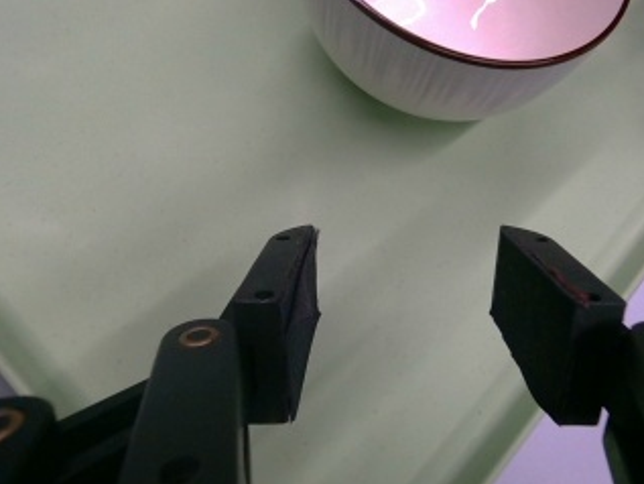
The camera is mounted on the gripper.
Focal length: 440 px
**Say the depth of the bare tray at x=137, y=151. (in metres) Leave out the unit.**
0.167

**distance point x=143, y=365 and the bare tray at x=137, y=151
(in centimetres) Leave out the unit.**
7.6

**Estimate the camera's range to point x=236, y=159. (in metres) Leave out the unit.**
0.171

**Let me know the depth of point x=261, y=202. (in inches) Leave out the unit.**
6.5

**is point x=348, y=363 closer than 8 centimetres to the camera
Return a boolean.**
False

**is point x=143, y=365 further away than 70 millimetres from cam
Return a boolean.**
True

